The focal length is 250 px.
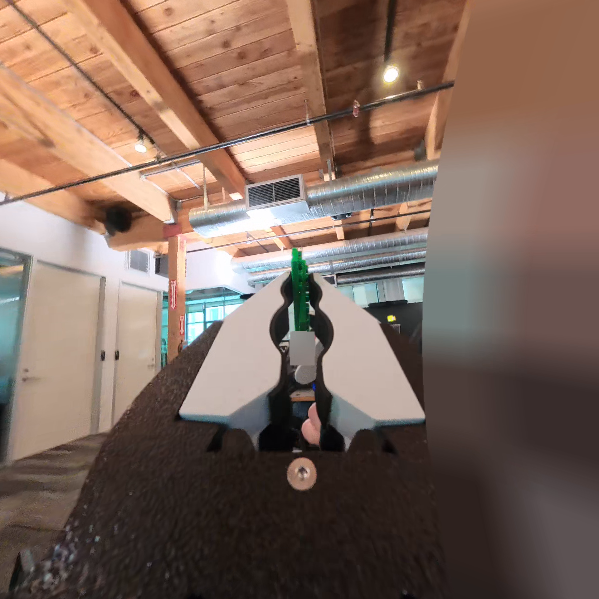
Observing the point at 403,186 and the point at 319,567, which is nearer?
the point at 319,567

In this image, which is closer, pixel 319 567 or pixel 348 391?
pixel 319 567

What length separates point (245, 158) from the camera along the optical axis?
3234mm

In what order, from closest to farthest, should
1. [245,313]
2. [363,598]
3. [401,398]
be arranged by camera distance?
[363,598] < [401,398] < [245,313]

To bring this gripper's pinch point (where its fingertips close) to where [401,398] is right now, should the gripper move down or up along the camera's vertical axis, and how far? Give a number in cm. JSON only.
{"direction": "down", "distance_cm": 4.2}

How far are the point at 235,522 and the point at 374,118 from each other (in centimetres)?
350.5

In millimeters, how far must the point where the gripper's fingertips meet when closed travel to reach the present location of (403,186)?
3003

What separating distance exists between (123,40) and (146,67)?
0.184 m

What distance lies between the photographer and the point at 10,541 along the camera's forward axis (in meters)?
1.552

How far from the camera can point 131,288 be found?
14.991 feet

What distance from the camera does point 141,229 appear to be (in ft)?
13.458

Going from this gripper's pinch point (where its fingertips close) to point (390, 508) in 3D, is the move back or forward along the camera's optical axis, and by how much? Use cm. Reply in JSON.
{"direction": "back", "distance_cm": 10.7}

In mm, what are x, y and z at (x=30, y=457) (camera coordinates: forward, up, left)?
(2897, -1825, 3102)

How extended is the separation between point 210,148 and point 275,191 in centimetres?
77.6

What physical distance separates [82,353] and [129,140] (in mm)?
2991

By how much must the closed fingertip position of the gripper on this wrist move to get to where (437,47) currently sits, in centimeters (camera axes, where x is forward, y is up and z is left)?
(198.9, 213.1, -117.3)

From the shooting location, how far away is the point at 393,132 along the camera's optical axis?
2.977 meters

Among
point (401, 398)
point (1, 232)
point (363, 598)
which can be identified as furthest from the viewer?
point (1, 232)

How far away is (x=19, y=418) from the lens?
291.8 cm

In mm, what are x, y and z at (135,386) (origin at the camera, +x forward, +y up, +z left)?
(4438, -1540, 2895)

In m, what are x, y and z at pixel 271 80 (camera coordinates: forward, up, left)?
(2.296, 2.005, 0.252)

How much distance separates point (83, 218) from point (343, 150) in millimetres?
3892

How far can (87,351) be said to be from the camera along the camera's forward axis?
3.751 meters

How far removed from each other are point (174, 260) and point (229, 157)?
5.755 ft

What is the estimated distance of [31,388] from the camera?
120.59 inches

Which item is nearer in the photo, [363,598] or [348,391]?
[363,598]

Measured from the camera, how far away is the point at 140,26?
6.069 feet
